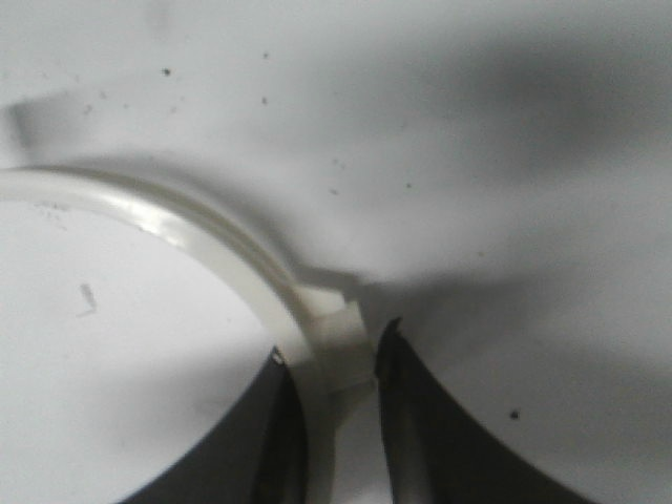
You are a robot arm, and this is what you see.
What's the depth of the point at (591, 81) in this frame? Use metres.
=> 0.121 metres.
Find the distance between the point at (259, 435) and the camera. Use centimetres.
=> About 7.8 centimetres from the camera.
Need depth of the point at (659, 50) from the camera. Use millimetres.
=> 120 millimetres or so.
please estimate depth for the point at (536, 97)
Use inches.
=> Roughly 4.8 inches.
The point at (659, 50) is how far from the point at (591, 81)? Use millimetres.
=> 17 millimetres
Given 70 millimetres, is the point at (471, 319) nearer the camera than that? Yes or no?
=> No
